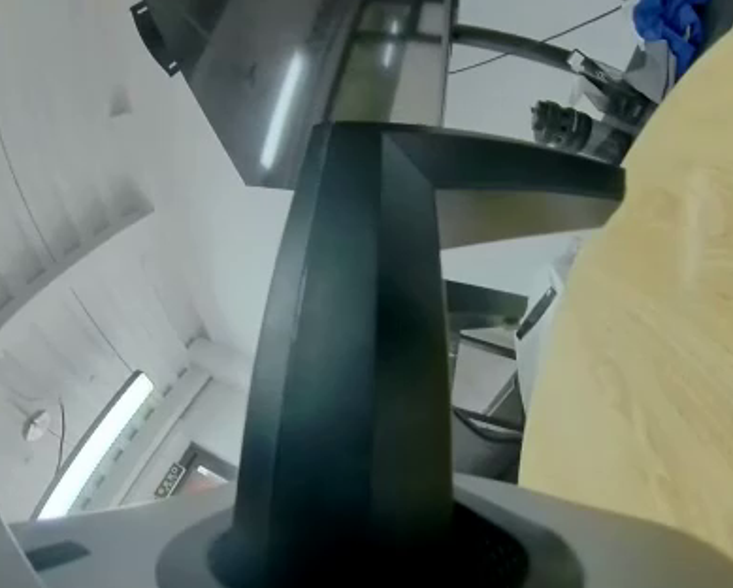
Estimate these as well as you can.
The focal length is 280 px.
6 meters: is the surface at (206, 387) farther than that from the camera? Answer in JSON. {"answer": false}
In terms of distance to the camera, which is greater: the surface at (151, 168) or the surface at (262, 147)? Answer in JSON. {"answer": "surface at (151, 168)"}
camera to the surface at (242, 298) distance pls
Measure in metres. Answer in JSON. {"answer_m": 1.81}
